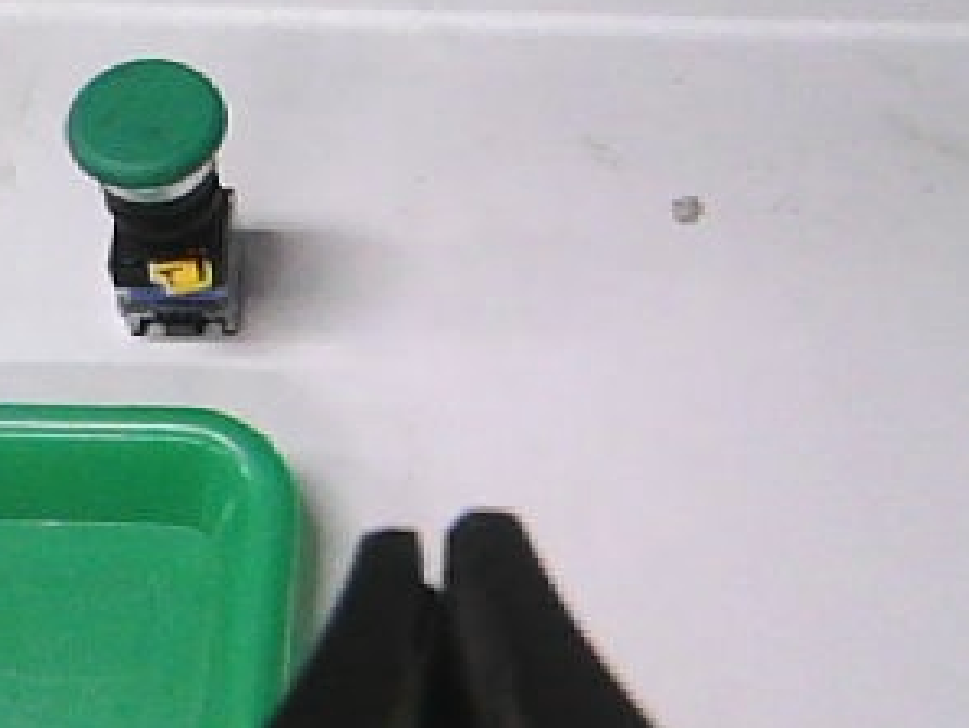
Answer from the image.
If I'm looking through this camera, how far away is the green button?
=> Its depth is about 15.2 inches.
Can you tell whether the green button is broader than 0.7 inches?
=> Yes
